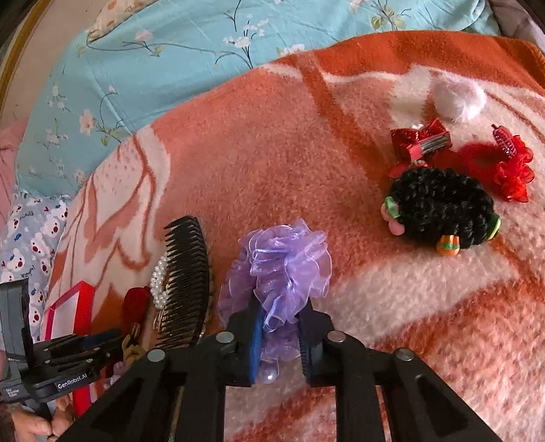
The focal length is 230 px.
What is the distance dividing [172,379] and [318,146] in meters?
0.189

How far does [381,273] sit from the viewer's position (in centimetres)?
10.8

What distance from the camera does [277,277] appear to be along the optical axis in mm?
104

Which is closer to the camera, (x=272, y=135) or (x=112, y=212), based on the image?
(x=272, y=135)

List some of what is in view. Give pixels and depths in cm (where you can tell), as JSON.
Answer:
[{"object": "fluffy white pompom", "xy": [459, 95]}, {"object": "lilac scrunchie", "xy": [282, 266], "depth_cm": 10.6}, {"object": "smooth turquoise floral quilt", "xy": [207, 34]}, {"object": "glittery red bow clip", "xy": [421, 141], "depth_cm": 12.7}, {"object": "knobbly black crocheted band", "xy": [443, 207]}, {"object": "frilly red scrunchie", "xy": [513, 174]}]

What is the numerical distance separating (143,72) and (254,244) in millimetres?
407

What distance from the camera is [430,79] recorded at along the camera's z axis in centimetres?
17.6

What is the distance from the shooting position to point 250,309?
97 mm

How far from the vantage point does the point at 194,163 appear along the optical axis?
0.290 metres

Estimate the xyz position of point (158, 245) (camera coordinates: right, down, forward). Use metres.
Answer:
(-0.145, 0.029, 0.262)

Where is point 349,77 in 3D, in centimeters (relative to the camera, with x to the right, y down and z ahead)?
(9.6, -18.7, 23.8)

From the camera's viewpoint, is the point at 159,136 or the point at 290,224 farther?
the point at 159,136

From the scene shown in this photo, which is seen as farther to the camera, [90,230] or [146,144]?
[90,230]

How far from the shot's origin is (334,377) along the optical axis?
0.062 metres

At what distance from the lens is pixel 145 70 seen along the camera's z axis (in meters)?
0.296

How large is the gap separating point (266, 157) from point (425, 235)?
15.8 centimetres

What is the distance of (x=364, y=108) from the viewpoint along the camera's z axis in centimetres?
18.7

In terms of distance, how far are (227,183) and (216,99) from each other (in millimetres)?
173
